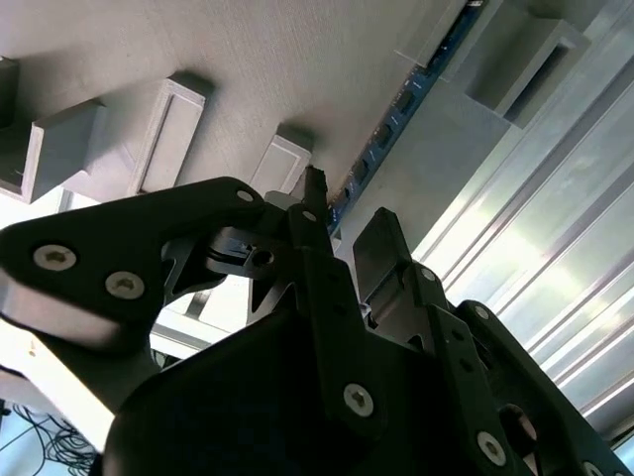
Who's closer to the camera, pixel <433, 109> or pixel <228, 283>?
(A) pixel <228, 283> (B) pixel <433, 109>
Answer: (B) pixel <433, 109>
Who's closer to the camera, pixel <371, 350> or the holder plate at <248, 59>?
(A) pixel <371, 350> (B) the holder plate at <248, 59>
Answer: (A) pixel <371, 350>
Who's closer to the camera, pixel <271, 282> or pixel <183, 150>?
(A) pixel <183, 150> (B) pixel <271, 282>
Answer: (B) pixel <271, 282>
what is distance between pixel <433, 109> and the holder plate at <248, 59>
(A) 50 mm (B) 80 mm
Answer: (B) 80 mm
